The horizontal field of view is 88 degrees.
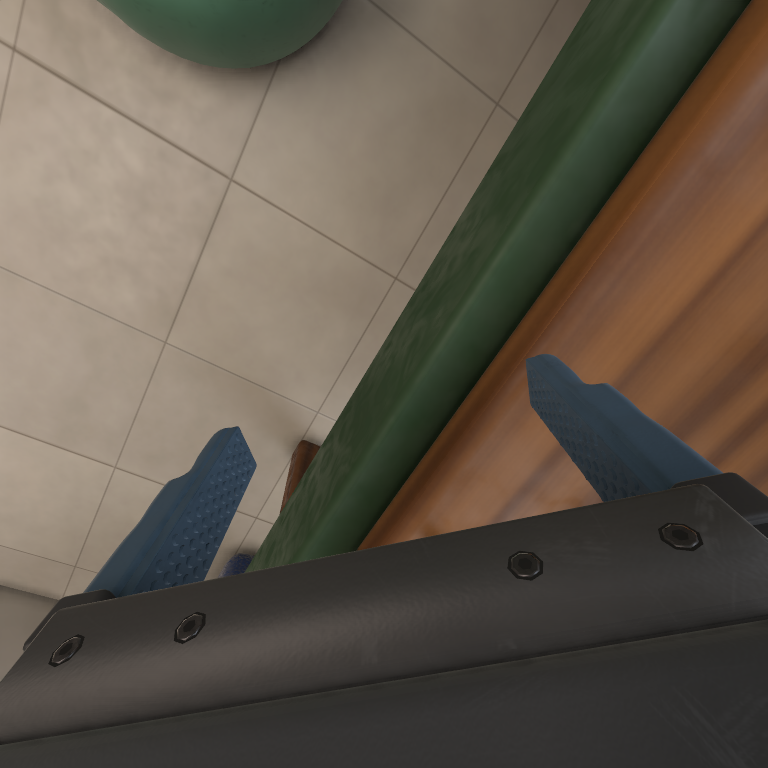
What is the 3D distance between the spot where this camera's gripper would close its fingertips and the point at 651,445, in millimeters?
88

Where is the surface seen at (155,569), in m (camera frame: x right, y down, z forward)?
(-0.055, 0.045, 0.095)

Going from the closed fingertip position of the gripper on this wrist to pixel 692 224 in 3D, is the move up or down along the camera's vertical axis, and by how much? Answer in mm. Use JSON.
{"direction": "up", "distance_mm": 91}

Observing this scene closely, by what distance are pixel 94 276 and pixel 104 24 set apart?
45.5 centimetres

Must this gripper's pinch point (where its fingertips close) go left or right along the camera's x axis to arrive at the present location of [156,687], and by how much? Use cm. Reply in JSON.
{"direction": "left", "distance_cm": 3.0}

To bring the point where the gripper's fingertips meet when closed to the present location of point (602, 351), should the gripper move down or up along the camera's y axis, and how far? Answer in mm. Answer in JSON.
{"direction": "up", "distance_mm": 30}

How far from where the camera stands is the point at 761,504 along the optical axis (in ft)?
0.217

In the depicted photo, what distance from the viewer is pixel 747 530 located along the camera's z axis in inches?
2.01

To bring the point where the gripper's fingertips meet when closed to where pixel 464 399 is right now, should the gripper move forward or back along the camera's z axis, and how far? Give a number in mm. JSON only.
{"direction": "forward", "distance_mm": 118}

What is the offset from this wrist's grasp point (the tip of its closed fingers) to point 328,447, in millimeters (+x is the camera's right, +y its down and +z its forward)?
(-54, 50, 230)

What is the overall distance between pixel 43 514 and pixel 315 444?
2.577ft

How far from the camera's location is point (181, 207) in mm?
821

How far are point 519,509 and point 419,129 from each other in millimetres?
813

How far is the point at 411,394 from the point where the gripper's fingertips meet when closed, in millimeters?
114

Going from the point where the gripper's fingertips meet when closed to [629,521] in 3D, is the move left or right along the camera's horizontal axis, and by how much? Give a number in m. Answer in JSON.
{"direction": "right", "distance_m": 0.036}

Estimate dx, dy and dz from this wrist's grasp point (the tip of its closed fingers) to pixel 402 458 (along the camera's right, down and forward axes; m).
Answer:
(0.014, 0.042, 0.132)

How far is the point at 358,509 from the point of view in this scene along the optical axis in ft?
0.981

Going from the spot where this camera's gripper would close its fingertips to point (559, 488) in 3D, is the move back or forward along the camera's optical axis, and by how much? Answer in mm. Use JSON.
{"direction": "forward", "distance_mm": 104}

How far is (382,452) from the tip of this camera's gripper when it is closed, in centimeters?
13.3

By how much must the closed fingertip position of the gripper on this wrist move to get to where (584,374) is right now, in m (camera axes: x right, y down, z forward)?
(0.115, -0.017, 0.072)
